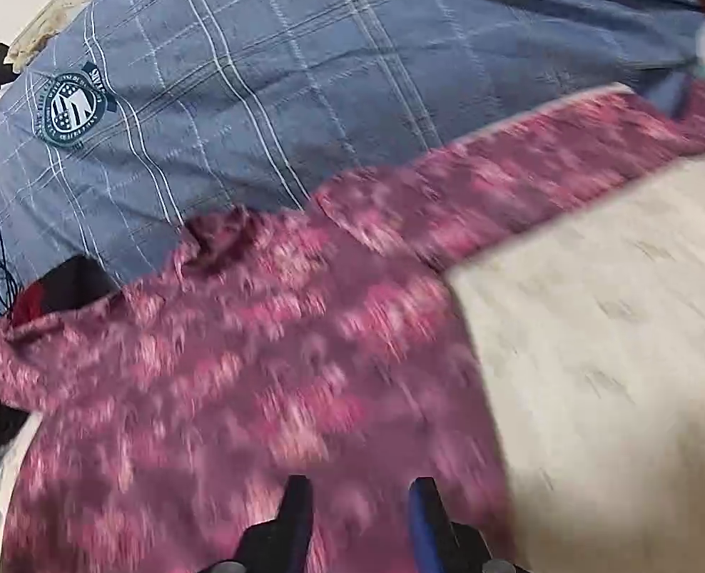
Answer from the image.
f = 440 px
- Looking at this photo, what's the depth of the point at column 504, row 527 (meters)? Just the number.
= 0.147
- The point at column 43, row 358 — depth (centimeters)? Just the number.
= 45.6
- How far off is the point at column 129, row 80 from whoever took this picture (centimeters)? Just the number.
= 43.0
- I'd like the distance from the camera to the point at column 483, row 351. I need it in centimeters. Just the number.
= 21.6
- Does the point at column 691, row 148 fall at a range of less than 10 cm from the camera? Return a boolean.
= False
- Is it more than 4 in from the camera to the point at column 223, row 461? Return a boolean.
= True
